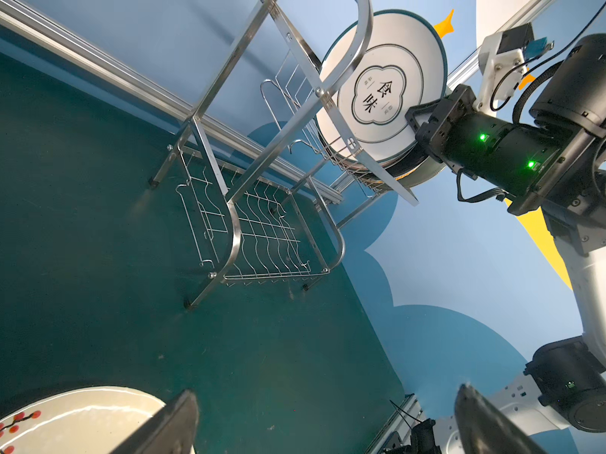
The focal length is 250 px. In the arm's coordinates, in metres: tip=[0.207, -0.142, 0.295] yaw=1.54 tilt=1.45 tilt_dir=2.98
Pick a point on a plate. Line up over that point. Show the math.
Plate: pixel (398, 76)
Going straight down, the gripper lands: below the image
Error right in the image ≈ 0.033 m
Error up in the image ≈ 0.404 m
Image right, in the arm's axes = (cos(yaw), sin(yaw)) = (cos(1.54), sin(1.54)) = (0.031, 1.000)
Image up, in the arm's axes = (-sin(yaw), cos(yaw)) = (-1.000, 0.031)
Move = error right × image right + error up × image up = 0.033 × (0.031, 1.000) + 0.404 × (-1.000, 0.031) = (-0.403, 0.046) m
Goal = tip + move = (0.207, -0.142) + (-0.403, 0.046) = (-0.196, -0.096) m
Distance to move = √((-0.403)² + 0.046²) = 0.406 m
Lined up to begin with (within 0.02 m)? 0.406 ≥ 0.02, so no
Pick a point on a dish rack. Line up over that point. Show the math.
Dish rack: pixel (237, 191)
Going straight down, the gripper lands: below the image
Error right in the image ≈ -0.044 m
Error up in the image ≈ 0.256 m
Image right, in the arm's axes = (cos(yaw), sin(yaw)) = (cos(1.54), sin(1.54)) = (0.031, 1.000)
Image up, in the arm's axes = (-sin(yaw), cos(yaw)) = (-1.000, 0.031)
Move = error right × image right + error up × image up = -0.044 × (0.031, 1.000) + 0.256 × (-1.000, 0.031) = (-0.257, -0.036) m
Goal = tip + move = (0.207, -0.142) + (-0.257, -0.036) = (-0.050, -0.178) m
Distance to move = √((-0.257)² + (-0.036)²) = 0.260 m
Lined up to begin with (within 0.02 m)? 0.260 ≥ 0.02, so no
